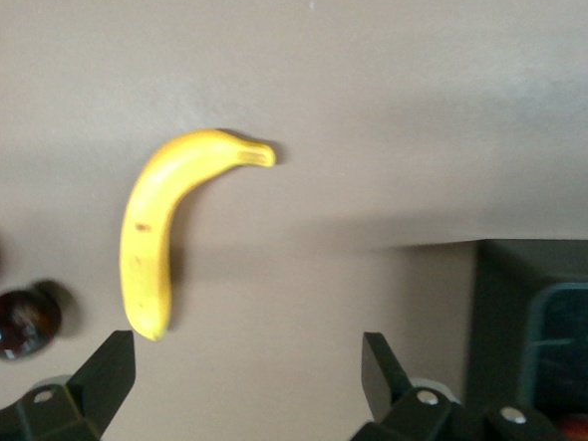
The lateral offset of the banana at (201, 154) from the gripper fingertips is 4.0 centimetres left.
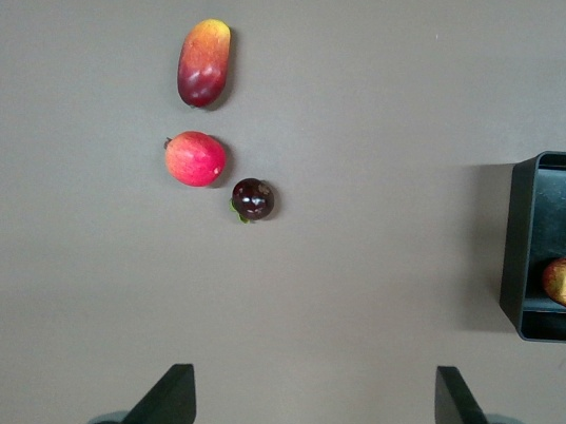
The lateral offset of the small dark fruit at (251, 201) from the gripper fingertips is 11.5 centimetres left.
